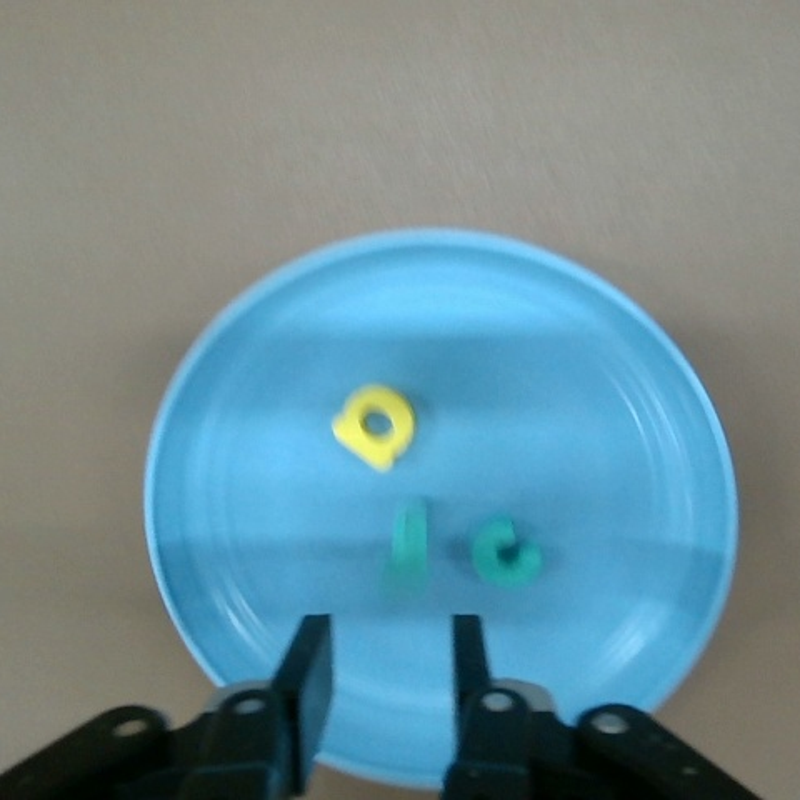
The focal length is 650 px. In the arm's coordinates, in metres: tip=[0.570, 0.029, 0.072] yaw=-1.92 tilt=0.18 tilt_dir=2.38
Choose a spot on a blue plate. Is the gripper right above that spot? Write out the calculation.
Blue plate: pixel (567, 424)
Going straight down, the gripper lands at: (415, 529)
Offset right in the picture ≈ 0.054 m
Offset up in the picture ≈ 0.040 m
Picture right, in the arm's axes = (cos(yaw), sin(yaw)) = (cos(-1.92), sin(-1.92)) = (-0.342, -0.940)
Picture up, in the arm's axes = (-sin(yaw), cos(yaw)) = (0.940, -0.342)
Move = offset right * picture right + offset up * picture up = 0.054 * (-0.342, -0.940) + 0.040 * (0.940, -0.342) = (0.019, -0.064) m
New position = tip + move = (0.570, 0.029) + (0.019, -0.064) = (0.589, -0.035) m
Length of the move = sqrt(0.019^2 + (-0.064)^2) = 0.067 m
Lined up (within 0.02 m)? 0.067 >= 0.02, so no
